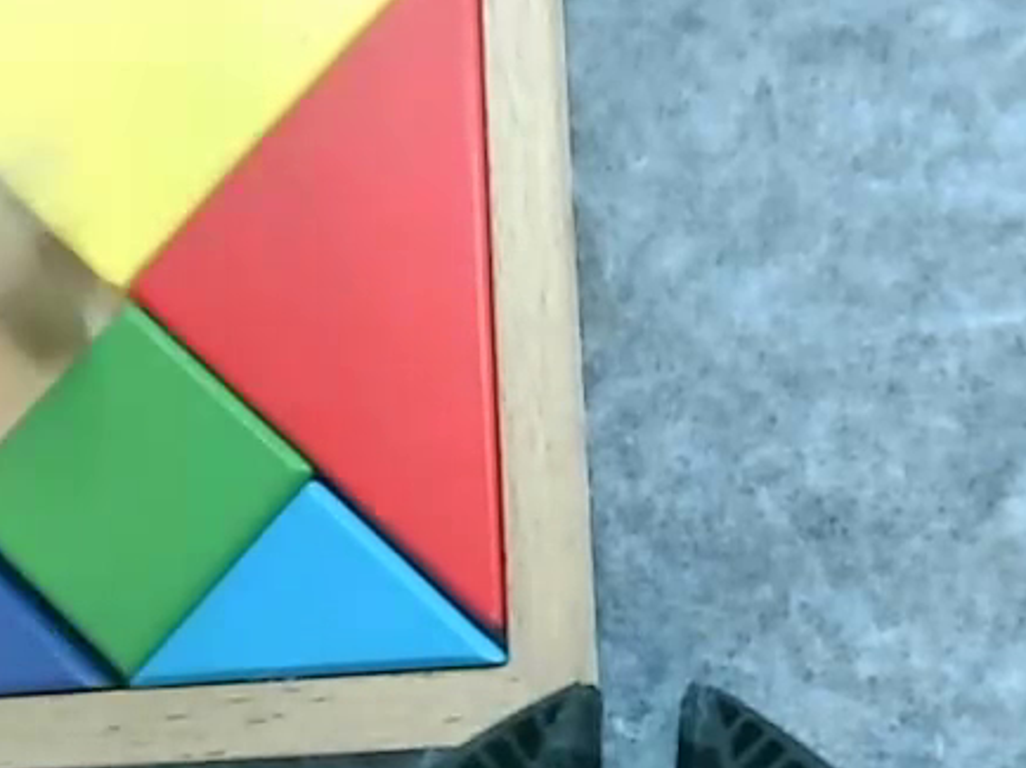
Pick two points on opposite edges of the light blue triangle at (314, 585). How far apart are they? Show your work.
Physical size ≈ 2.4 cm
Opposite edges: (308, 483), (319, 671)
Apparent size = √((319 − 308)² + (671 − 483)²) = 188 px
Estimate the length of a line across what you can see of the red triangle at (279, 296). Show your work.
Physical size ≈ 4.7 cm
Opposite edges: (140, 302), (490, 288)
Apparent size = √((490 − 140)² + (302 − 288)²) = 350 px
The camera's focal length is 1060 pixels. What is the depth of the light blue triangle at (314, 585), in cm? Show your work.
Distance = focal length × physical size / apparent size = 1060 × 2.4 / 188 = 13.5 cm
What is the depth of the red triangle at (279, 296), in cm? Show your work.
Distance = focal length × physical size / apparent size = 1060 × 4.7 / 350 = 14.2 cm
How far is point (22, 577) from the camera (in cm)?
14.2
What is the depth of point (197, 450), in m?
0.139
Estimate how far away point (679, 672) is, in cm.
14.0
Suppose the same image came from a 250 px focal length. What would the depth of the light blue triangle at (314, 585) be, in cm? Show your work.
Distance = focal length × physical size / apparent size = 250 × 2.4 / 188 = 3.2 cm
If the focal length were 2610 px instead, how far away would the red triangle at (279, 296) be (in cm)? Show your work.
Distance = focal length × physical size / apparent size = 2610 × 4.7 / 350 = 35.0 cm
